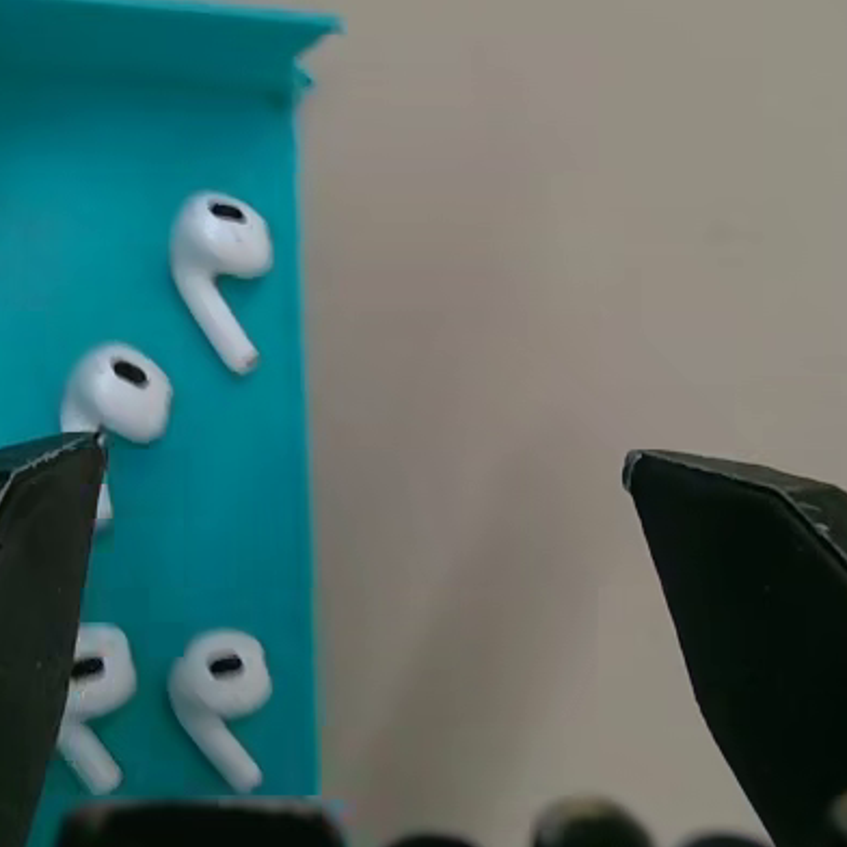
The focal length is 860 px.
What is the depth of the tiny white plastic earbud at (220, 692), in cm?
16.2
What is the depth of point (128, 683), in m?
0.146
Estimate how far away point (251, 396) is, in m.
0.159
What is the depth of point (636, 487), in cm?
10.5
